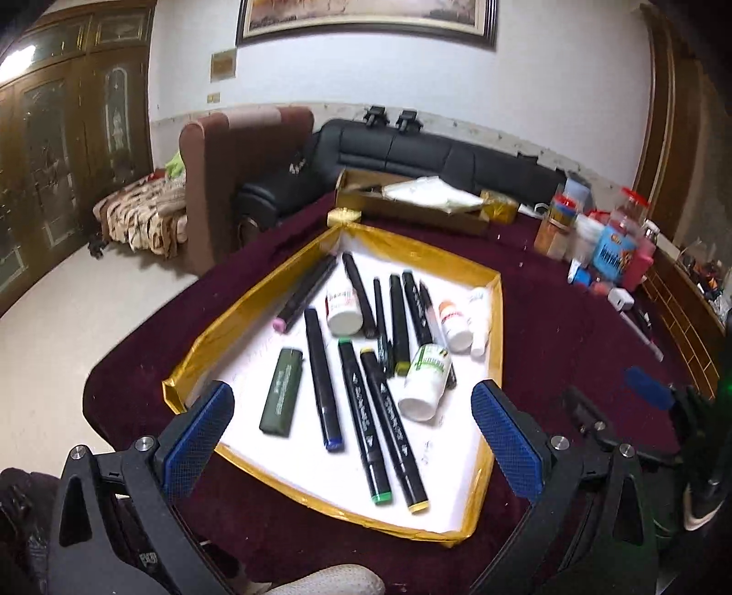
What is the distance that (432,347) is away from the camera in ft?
0.735

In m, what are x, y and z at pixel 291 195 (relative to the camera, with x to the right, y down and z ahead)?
(-0.298, -0.524, 1.308)

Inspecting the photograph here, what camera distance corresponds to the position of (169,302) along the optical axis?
0.903 ft

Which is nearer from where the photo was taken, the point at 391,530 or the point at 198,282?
the point at 391,530

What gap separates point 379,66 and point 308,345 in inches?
72.55

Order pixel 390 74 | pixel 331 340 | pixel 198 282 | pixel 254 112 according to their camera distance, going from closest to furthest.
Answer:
pixel 331 340, pixel 198 282, pixel 254 112, pixel 390 74

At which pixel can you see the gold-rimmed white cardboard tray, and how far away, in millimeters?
(256, 293), 246 millimeters

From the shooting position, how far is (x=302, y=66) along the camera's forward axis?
1425mm

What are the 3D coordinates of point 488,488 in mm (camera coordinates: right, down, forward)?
(103, 141, 160)

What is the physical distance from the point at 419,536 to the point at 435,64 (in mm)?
1934

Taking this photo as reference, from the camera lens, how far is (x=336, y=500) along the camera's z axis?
0.149 metres

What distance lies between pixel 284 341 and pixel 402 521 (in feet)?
0.592

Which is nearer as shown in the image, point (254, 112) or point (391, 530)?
point (391, 530)

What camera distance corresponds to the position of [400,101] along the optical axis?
1413 millimetres

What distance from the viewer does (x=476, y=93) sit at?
3.977 feet

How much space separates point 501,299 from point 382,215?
282 mm

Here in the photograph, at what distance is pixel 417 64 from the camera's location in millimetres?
1223

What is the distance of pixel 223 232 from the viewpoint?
1.320 meters
